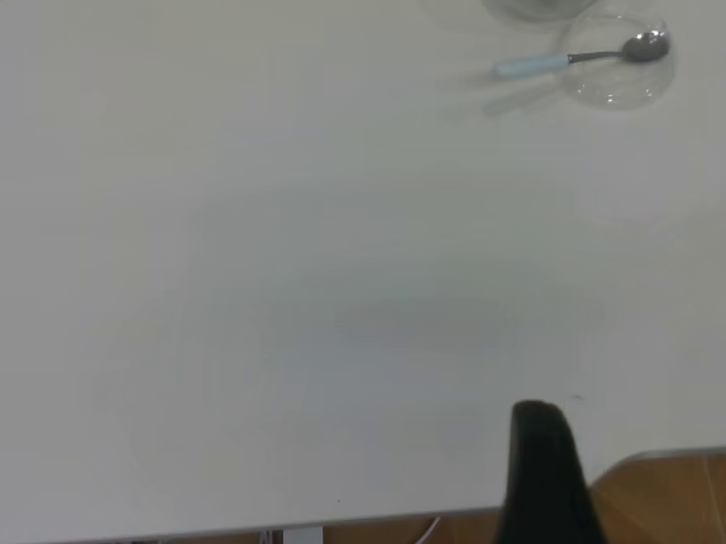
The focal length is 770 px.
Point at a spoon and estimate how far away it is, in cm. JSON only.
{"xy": [648, 47], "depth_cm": 58.1}
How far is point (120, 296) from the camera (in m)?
0.52
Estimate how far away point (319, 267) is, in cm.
52.1
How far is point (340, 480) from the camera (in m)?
0.46
